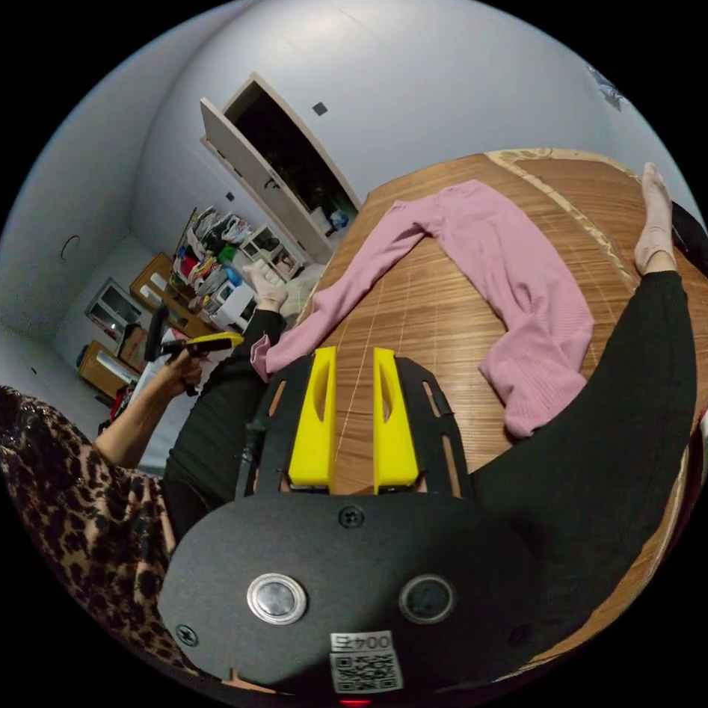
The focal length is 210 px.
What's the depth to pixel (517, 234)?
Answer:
35.6 cm
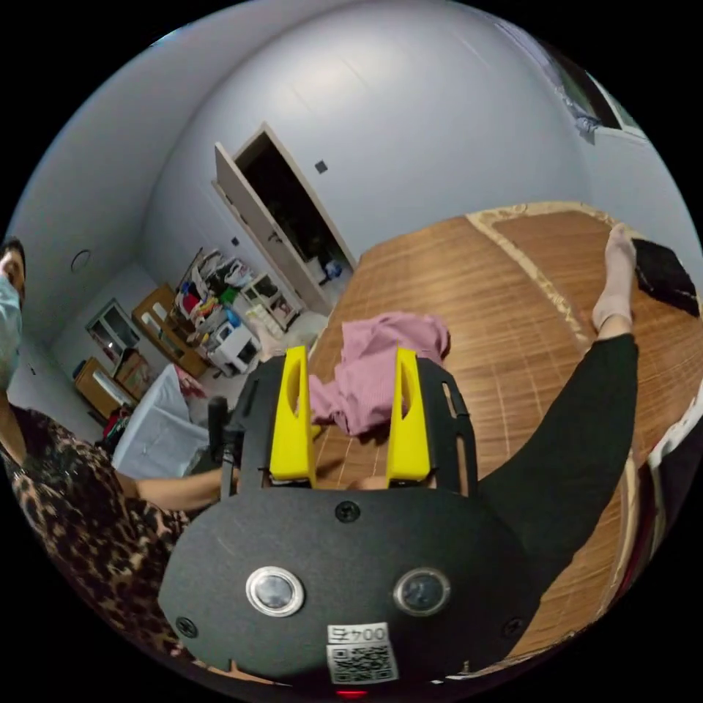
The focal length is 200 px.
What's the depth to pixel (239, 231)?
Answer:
237.1 cm
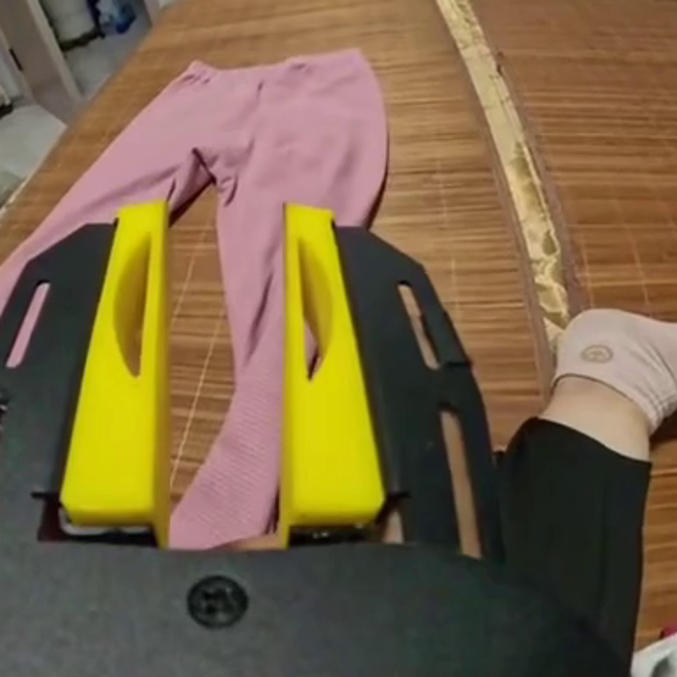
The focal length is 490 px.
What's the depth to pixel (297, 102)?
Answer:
80.6 cm
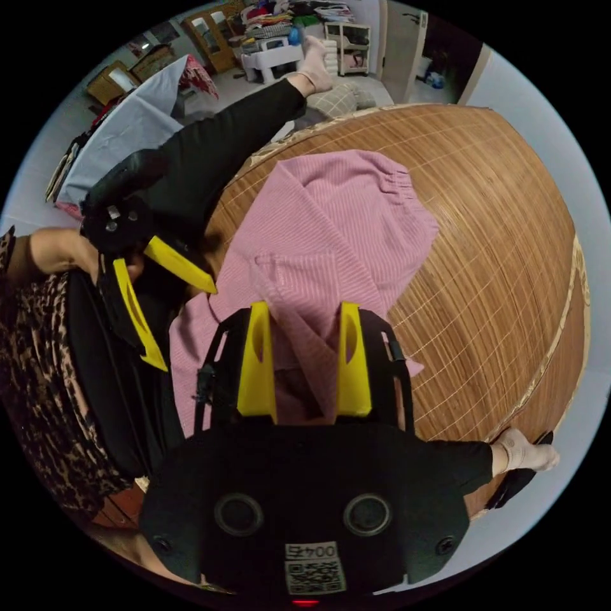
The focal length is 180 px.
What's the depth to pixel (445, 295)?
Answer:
25.7 cm
